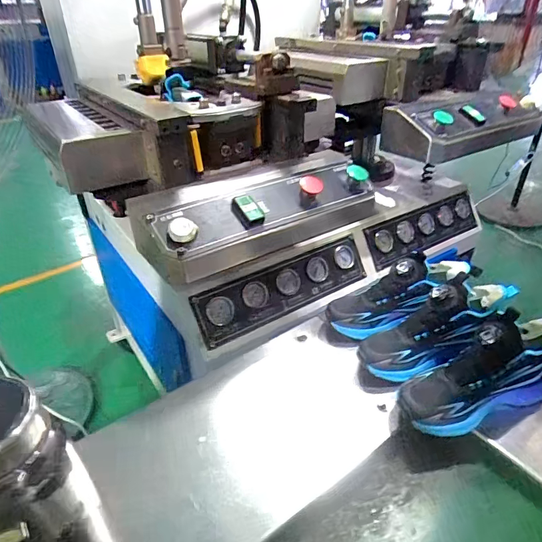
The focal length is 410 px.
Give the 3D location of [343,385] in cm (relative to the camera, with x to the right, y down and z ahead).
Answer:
(11.1, 17.5, 61.7)

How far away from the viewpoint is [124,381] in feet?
4.957

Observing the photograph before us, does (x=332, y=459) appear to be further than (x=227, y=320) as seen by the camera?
No

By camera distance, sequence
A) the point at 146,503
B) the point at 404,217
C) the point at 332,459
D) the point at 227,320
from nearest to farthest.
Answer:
the point at 146,503
the point at 332,459
the point at 227,320
the point at 404,217

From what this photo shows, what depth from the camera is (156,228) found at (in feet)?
1.926

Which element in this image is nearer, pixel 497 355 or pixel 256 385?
pixel 497 355

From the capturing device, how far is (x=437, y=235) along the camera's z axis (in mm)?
1059

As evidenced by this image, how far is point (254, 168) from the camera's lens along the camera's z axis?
2.502 ft

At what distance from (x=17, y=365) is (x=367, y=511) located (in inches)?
61.90

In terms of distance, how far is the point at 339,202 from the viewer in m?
0.700

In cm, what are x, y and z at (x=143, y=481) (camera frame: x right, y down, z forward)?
(-15.0, 24.6, 47.5)

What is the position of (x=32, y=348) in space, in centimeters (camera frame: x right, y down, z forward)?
(-98.3, 32.0, 166.9)

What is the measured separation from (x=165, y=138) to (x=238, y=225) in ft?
0.555

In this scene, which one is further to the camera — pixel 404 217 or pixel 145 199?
pixel 404 217

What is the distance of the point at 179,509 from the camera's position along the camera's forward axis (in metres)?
0.459

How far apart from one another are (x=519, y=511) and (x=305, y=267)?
0.535 meters

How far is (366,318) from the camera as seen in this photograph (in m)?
0.651

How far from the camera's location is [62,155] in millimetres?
616

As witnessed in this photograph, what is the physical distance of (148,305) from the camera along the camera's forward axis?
110.9 centimetres

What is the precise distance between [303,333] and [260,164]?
0.333 m

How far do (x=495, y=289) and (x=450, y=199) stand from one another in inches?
22.78

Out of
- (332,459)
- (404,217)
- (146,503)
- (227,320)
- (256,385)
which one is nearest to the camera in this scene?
(146,503)

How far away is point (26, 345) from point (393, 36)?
5.672ft
